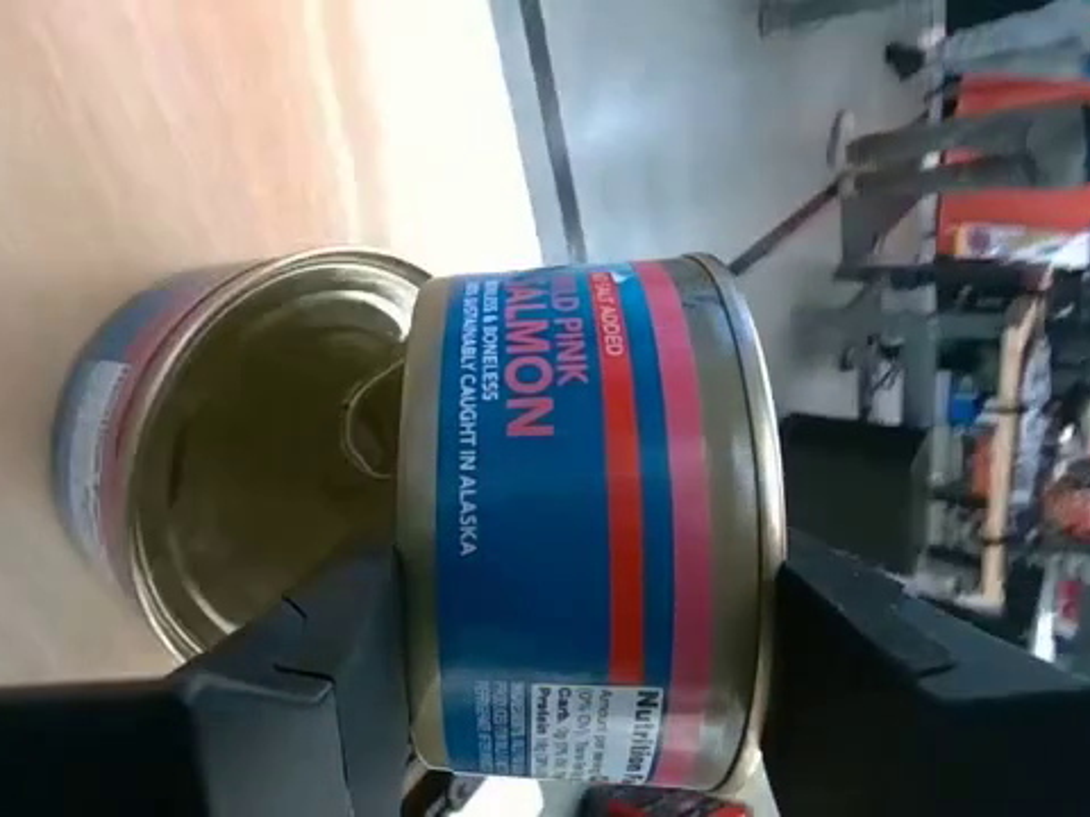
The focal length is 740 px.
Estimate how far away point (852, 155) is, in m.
3.371
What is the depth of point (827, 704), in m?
0.071
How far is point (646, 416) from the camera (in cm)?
8.9
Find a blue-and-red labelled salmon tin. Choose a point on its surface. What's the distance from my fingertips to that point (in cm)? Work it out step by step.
Where the fingertips would meet: at (585, 534), depth ≈ 10.9 cm
Blue-and-red labelled salmon tin: at (593, 525), depth ≈ 8.5 cm
Forward = object depth - fingertip depth = 8.5 - 10.9 = -2.4 cm
Right of the fingertips ≈ -0.1 cm
Down from the fingertips ≈ -0.5 cm
Distance = sqrt(forward^2 + right^2 + down^2) = sqrt((-2.4)^2 + (-0.1)^2 + (-0.5)^2) = 2.5 cm
